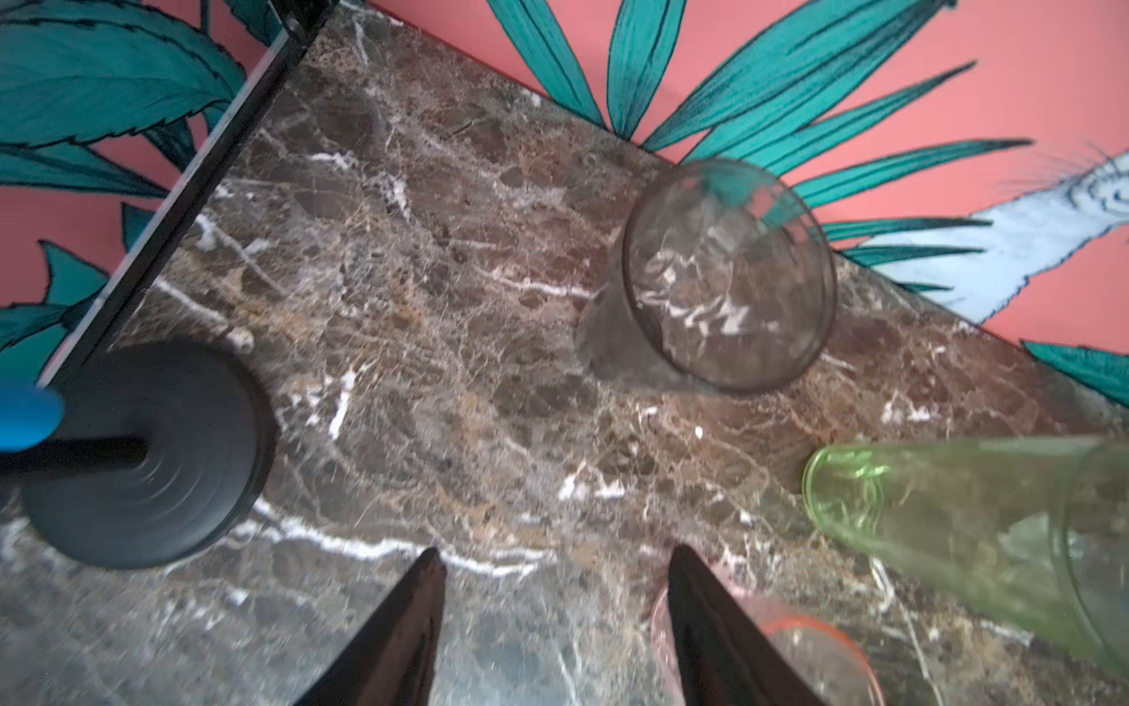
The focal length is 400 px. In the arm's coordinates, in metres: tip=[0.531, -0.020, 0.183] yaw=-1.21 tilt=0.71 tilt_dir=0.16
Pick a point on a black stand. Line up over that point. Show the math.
Black stand: pixel (143, 479)
Spot straight below the gripper: (505, 490)
Gap right in the image ~ -0.188 m
Gap up in the image ~ 0.012 m
Image right, in the arm's axes = (cos(yaw), sin(yaw)) = (cos(-1.21), sin(-1.21)) = (0.353, -0.936)
Image up, in the arm's axes = (-sin(yaw), cos(yaw)) = (0.936, 0.353)
Move = gap right * image right + gap up * image up = -0.188 * (0.353, -0.936) + 0.012 * (0.936, 0.353) = (-0.055, 0.180) m
Target = tip + move = (0.531, -0.020) + (-0.055, 0.180) = (0.476, 0.160) m
Distance to move = sqrt((-0.055)**2 + 0.180**2) = 0.188 m
Lined up to begin with (within 0.02 m)? 0.188 >= 0.02, so no
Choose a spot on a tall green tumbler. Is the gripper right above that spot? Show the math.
Tall green tumbler: pixel (1001, 518)
Spot straight below the gripper: (505, 490)
Gap right in the image ~ 0.205 m
Gap up in the image ~ -0.005 m
Image right, in the arm's axes = (cos(yaw), sin(yaw)) = (cos(-1.21), sin(-1.21)) = (0.353, -0.936)
Image up, in the arm's axes = (-sin(yaw), cos(yaw)) = (0.936, 0.353)
Move = gap right * image right + gap up * image up = 0.205 * (0.353, -0.936) + (-0.005) * (0.936, 0.353) = (0.068, -0.194) m
Target = tip + move = (0.531, -0.020) + (0.068, -0.194) = (0.599, -0.214) m
Distance to move = sqrt(0.068**2 + (-0.194)**2) = 0.206 m
Lined up (within 0.02 m)? 0.206 >= 0.02, so no
